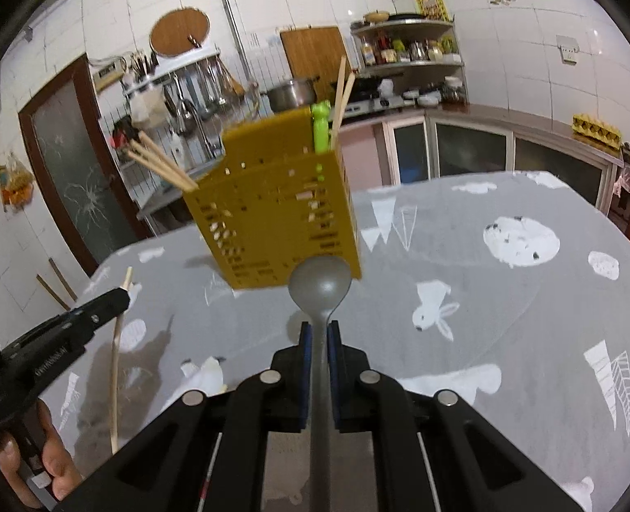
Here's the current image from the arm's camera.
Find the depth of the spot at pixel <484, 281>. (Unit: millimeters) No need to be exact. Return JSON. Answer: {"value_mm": 197}
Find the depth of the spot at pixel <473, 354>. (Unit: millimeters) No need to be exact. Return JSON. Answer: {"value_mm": 150}
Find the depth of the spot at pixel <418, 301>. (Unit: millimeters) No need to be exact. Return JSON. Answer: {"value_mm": 207}
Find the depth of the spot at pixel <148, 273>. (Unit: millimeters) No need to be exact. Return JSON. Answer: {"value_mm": 377}
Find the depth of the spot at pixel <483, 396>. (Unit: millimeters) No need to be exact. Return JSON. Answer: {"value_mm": 122}
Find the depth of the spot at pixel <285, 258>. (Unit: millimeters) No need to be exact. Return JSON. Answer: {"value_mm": 250}
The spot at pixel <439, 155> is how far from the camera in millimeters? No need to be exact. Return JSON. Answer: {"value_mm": 1273}
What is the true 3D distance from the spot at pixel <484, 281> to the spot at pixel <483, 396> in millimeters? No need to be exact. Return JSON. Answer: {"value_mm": 113}
